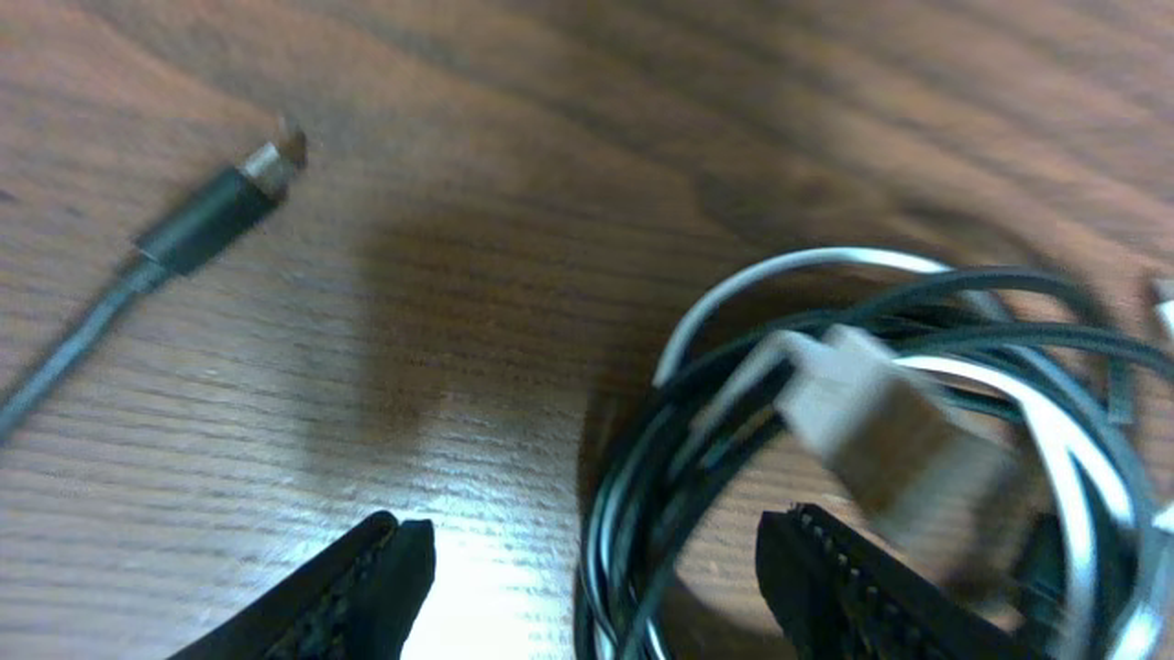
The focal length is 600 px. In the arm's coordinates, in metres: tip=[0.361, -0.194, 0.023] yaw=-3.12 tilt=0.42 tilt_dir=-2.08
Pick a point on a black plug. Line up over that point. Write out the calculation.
Black plug: pixel (257, 175)
Going straight down, the gripper lands at: (555, 480)
Gap right in the image ≈ -0.055 m
Gap up in the image ≈ 0.059 m
Image right, in the arm's axes = (cos(yaw), sin(yaw)) = (cos(-3.12), sin(-3.12)) = (-1.000, -0.022)
Image up, in the arm's axes = (-sin(yaw), cos(yaw)) = (0.022, -1.000)
Move = gap right × image right + gap up × image up = -0.055 × (-1.000, -0.022) + 0.059 × (0.022, -1.000) = (0.056, -0.058) m
New position = tip + move = (0.361, -0.194) + (0.056, -0.058) = (0.417, -0.252) m
Distance to move = √(0.056² + (-0.058)²) = 0.081 m
Already lined up (within 0.02 m)? 0.081 ≥ 0.02, so no
